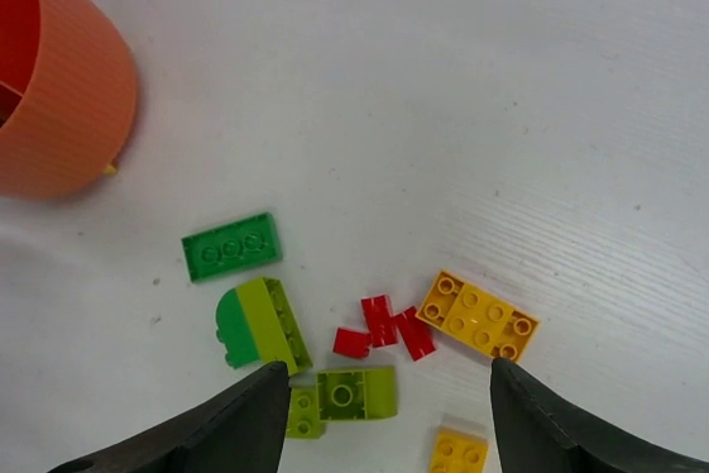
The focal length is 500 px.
**Question:** If x increases rightward in the image, is the image x of the lime-and-green stacked brick @ x=259, y=325 minus the image x of the small yellow brick @ x=458, y=458 negative or positive?
**Answer:** negative

**Question:** From the camera's spot, on which side of the small yellow brick @ x=458, y=458 should I tell someone to look for the lime-and-green stacked brick @ x=259, y=325, left or right?
**Answer:** left

